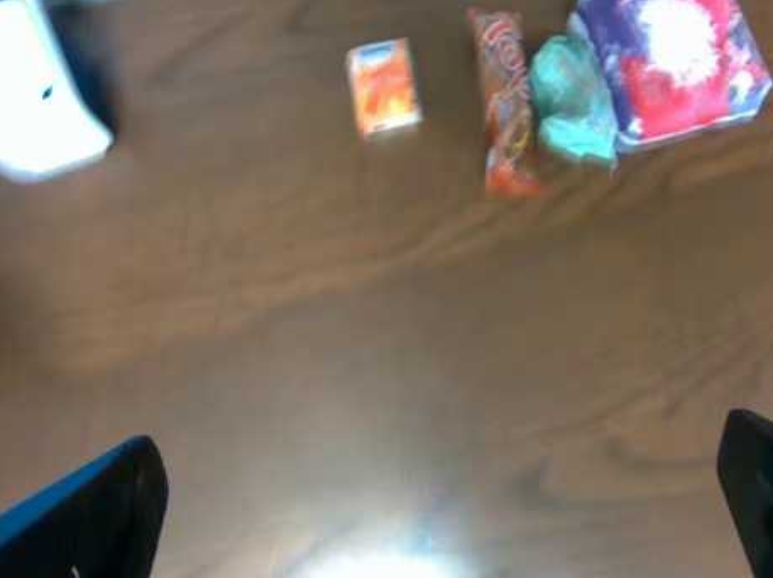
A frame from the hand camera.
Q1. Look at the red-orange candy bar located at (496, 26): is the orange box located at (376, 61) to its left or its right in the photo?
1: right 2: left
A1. 2

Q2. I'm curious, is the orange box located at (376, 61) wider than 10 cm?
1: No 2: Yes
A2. 1

